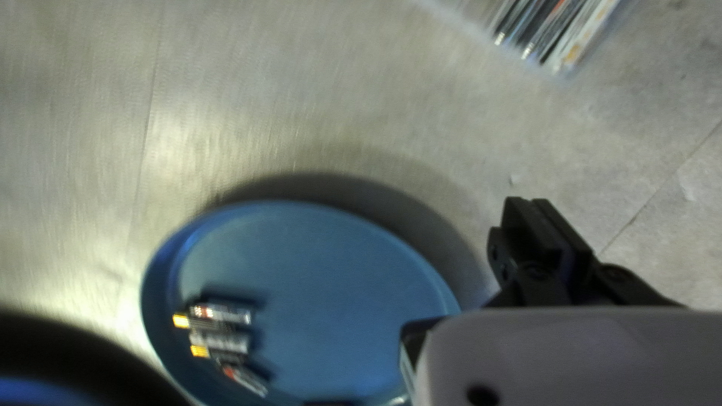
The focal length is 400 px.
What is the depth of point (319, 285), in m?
0.300
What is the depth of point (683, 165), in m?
0.229
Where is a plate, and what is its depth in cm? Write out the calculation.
Position in the image: (300, 264)
Edge pixels: (141, 304), (457, 301)
Span in the image = sqrt((457 - 141)**2 + (304 - 301)**2) = 316 px
Actual span ~ 23.8 cm
Depth = focal length * actual span / span in the image = 400 * 23.8 / 316 = 30.1 cm
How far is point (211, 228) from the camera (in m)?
0.283
